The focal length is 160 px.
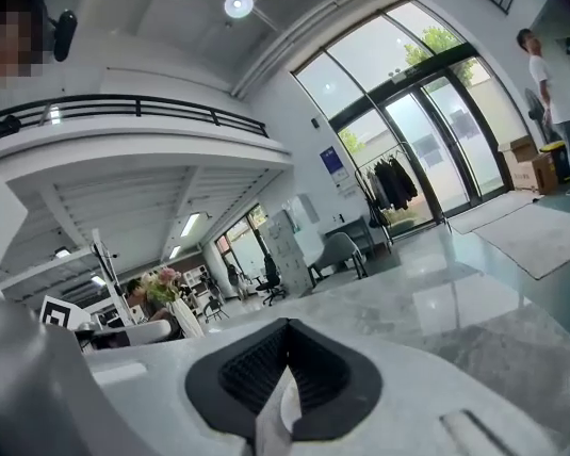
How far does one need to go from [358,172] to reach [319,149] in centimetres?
88.5

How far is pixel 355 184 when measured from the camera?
2744mm

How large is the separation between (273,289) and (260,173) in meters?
2.876

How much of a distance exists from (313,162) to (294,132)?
0.820m

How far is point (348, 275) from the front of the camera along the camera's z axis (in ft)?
4.270

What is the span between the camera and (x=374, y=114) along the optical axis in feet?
8.104

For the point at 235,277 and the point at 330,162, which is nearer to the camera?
the point at 330,162

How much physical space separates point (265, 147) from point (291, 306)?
2897 millimetres

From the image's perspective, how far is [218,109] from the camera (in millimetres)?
2649

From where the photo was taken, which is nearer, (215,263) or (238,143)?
(238,143)

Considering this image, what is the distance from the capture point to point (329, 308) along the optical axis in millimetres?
418

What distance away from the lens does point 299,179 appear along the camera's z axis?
338.1 cm

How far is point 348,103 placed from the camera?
266.3 centimetres

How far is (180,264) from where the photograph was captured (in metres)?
4.730

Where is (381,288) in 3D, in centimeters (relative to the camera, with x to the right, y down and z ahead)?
(26.4, 16.0, 37.7)

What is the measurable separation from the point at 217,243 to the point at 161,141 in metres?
4.046

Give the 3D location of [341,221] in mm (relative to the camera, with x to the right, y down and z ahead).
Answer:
(1086, -144, 3003)

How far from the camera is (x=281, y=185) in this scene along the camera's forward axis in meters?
3.692

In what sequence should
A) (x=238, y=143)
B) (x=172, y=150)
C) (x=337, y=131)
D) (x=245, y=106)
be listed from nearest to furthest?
(x=172, y=150) < (x=238, y=143) < (x=337, y=131) < (x=245, y=106)

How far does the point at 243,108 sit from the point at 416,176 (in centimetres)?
412.6

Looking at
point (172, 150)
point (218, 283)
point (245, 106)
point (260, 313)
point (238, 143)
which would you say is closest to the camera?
point (260, 313)

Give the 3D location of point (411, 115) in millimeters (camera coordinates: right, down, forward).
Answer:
(2208, -2056, 2111)
